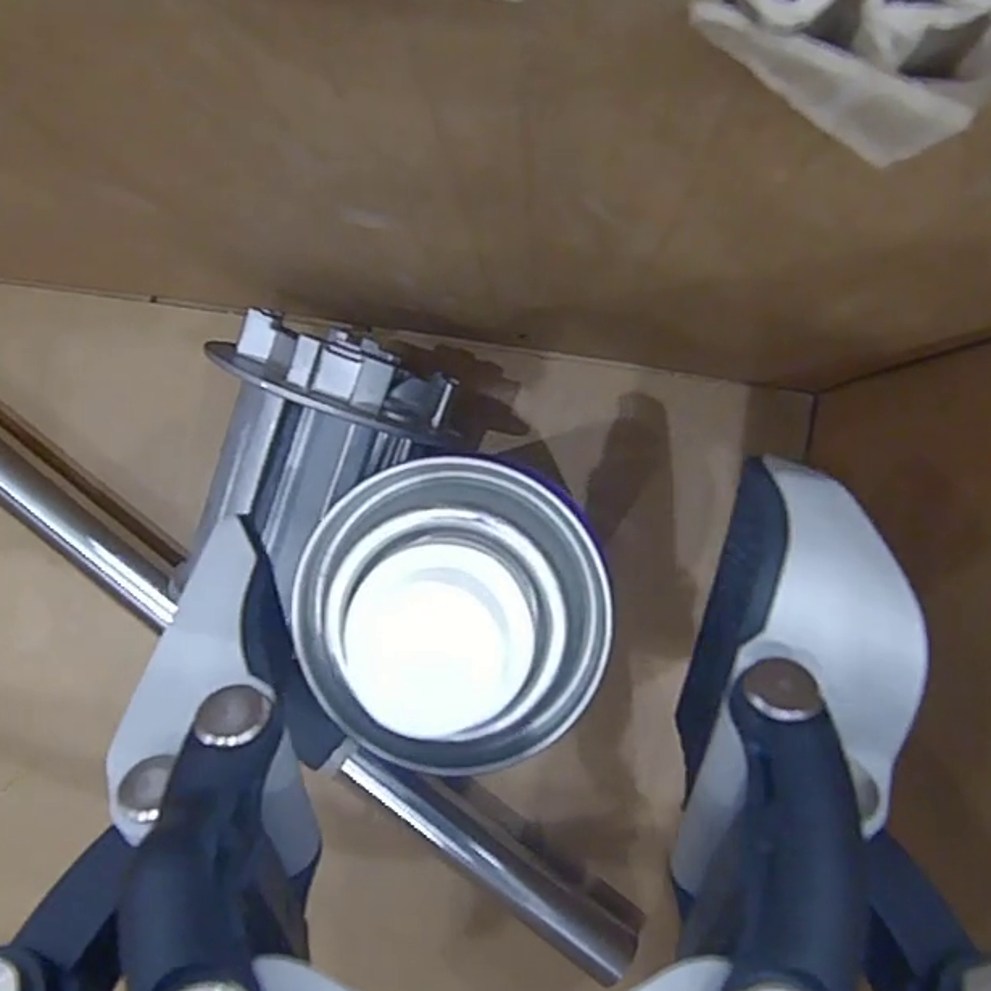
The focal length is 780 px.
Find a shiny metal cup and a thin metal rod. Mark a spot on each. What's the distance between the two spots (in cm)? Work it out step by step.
Shiny metal cup: pixel (453, 598), depth ~ 9.7 cm
Thin metal rod: pixel (123, 556), depth ~ 19.3 cm
Offset in the image plane ~ 8.9 cm
Depth offset = 19.3 - 9.7 = 9.6 cm
Distance = sqrt(offset in the image plane**2 + depth offset**2) = sqrt(8.9**2 + 9.6**2) = 13.1 cm
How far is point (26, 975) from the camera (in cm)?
7.1
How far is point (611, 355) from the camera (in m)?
0.184
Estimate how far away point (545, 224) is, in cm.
9.7
